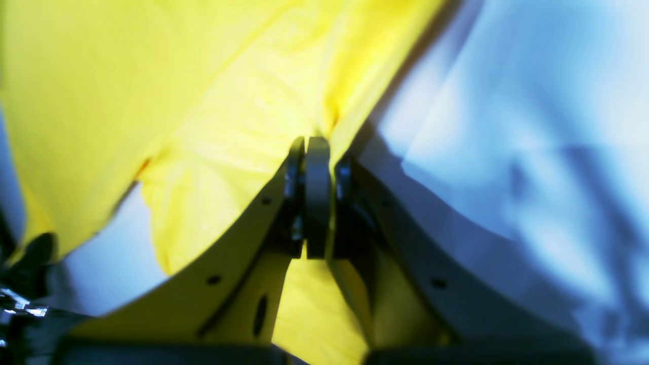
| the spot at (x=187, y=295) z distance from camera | 0.054 m. |
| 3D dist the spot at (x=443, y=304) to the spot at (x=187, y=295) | 0.049 m. |
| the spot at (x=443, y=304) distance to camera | 0.052 m. |
